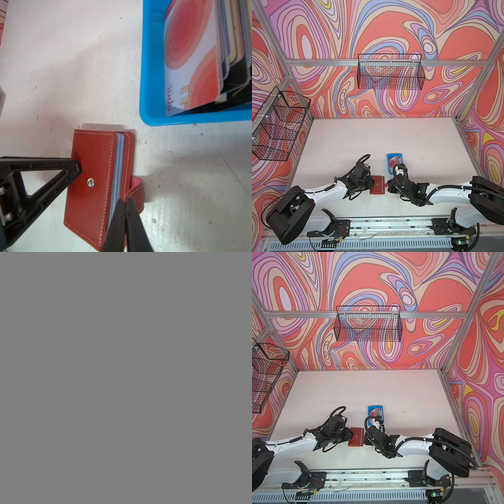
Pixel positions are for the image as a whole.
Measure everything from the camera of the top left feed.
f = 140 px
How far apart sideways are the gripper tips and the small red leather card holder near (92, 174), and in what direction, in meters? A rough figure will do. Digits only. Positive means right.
-0.03
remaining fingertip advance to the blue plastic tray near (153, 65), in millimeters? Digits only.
58
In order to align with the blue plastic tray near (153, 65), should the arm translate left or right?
right
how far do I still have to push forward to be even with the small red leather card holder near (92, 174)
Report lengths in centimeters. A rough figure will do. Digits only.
5
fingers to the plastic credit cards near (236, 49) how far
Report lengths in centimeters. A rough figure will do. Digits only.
11
